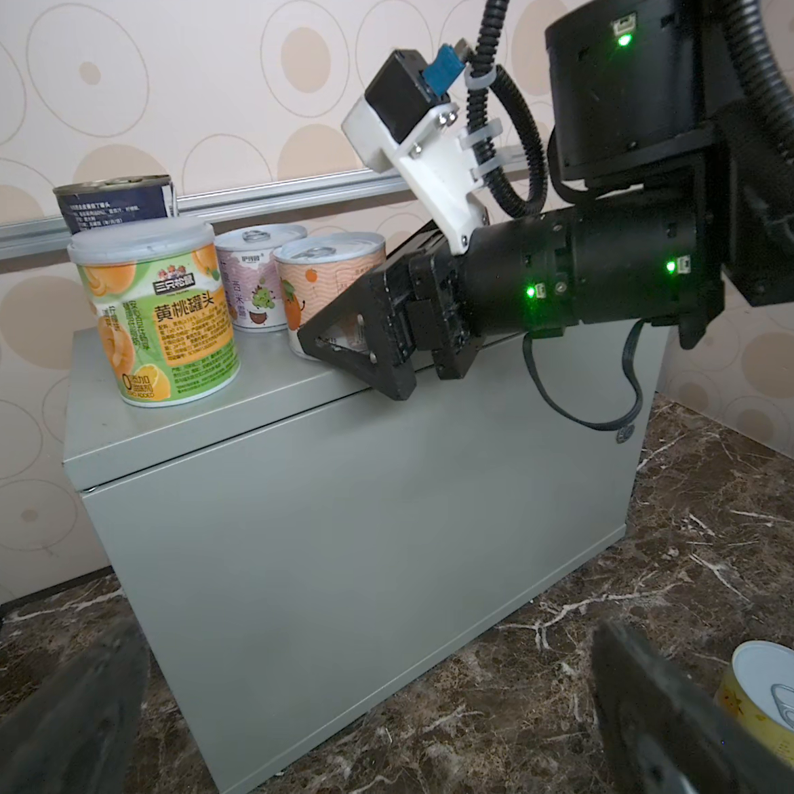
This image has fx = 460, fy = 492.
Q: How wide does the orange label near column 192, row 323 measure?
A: 4.2 centimetres
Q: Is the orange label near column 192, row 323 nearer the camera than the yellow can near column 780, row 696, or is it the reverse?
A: the orange label
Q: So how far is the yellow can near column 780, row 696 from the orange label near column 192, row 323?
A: 53.0 centimetres
